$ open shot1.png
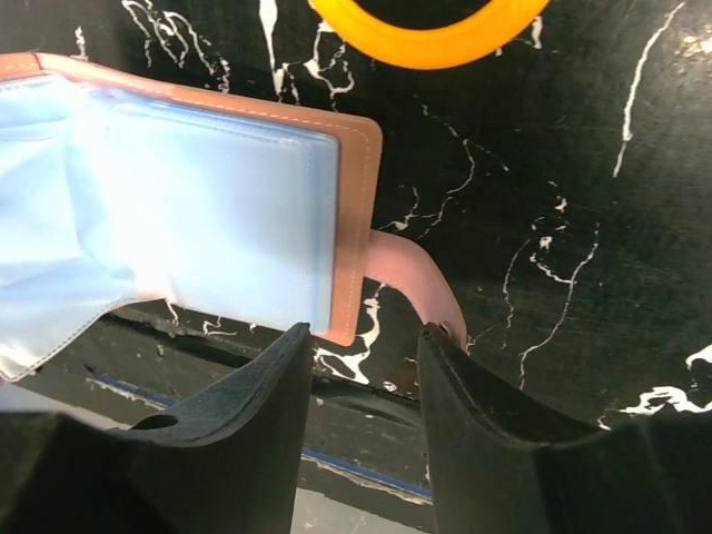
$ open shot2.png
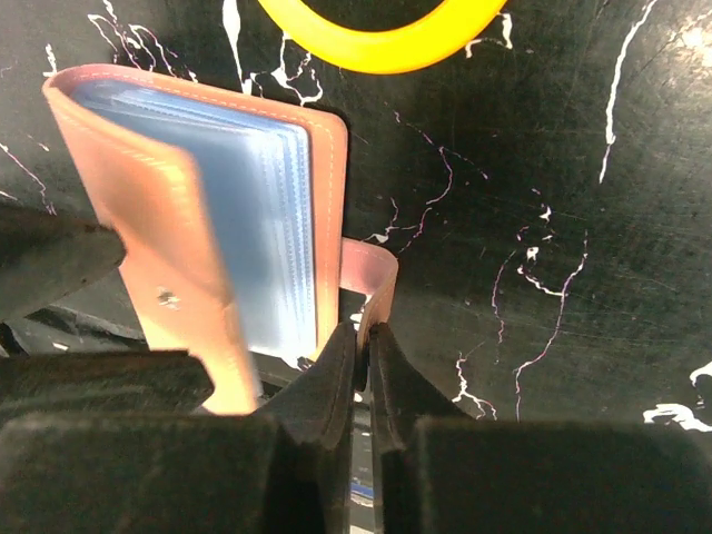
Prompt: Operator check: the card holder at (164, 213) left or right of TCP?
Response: left

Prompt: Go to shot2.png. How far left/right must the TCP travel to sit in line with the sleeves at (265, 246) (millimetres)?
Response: left: 31

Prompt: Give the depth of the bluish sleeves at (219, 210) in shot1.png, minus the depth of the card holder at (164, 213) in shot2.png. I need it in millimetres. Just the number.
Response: 32

